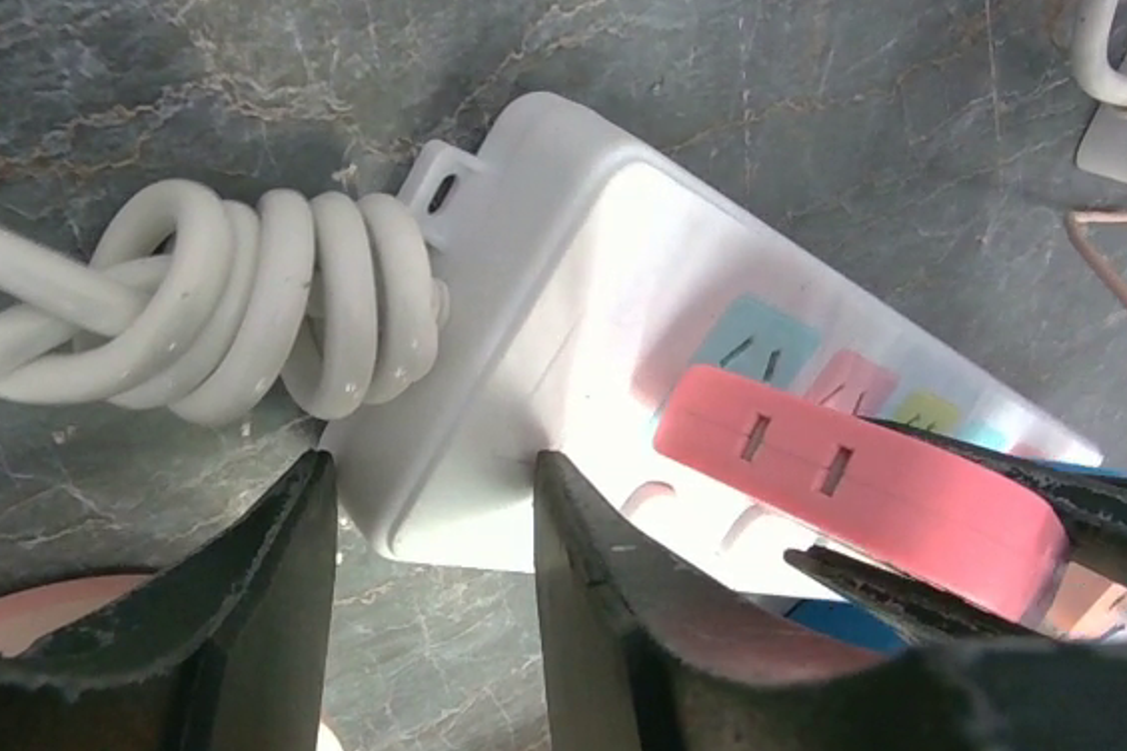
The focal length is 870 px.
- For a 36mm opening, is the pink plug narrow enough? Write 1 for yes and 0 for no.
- 1
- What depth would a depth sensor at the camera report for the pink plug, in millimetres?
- 117mm
